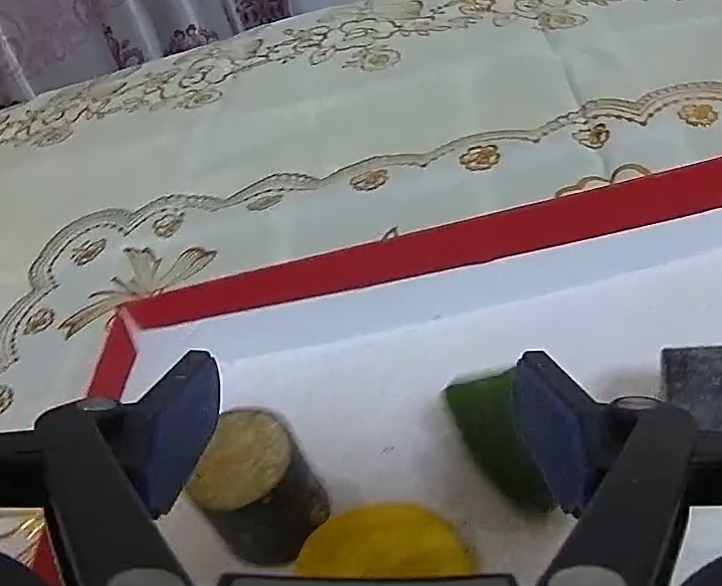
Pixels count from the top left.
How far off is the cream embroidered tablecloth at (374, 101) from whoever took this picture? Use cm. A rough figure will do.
approx. 42 centimeters

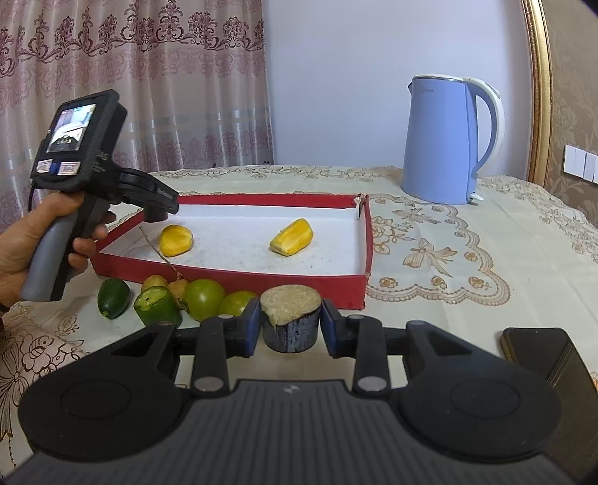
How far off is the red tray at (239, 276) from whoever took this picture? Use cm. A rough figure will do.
approx. 22 centimeters

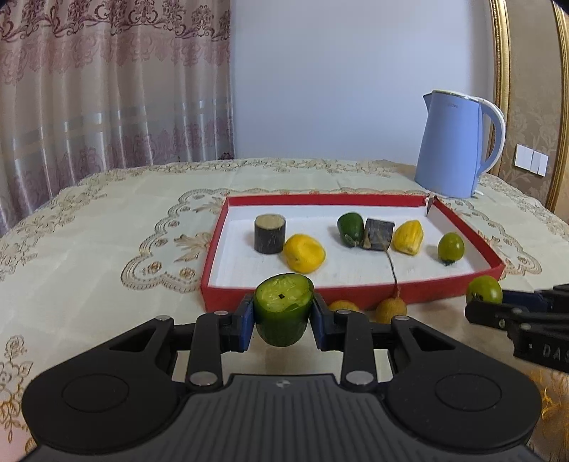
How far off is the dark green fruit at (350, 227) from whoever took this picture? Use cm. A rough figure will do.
approx. 31 centimeters

